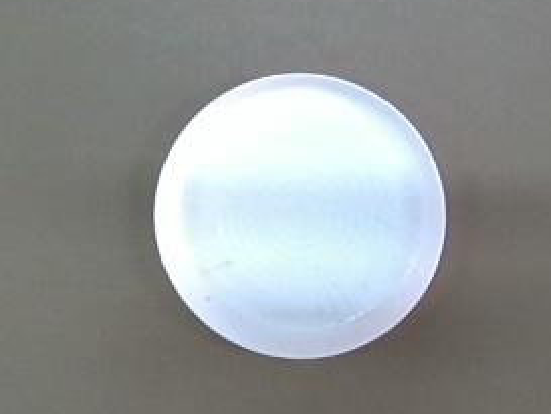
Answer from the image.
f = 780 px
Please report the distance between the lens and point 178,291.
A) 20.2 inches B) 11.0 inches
A

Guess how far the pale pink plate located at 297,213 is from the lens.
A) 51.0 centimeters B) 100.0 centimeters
A

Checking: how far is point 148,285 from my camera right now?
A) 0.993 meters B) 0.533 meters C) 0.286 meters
B

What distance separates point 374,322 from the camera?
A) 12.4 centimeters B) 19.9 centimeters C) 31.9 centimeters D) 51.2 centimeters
D

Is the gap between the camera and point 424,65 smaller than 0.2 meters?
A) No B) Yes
A

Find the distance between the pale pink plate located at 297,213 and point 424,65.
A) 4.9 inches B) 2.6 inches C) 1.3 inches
A

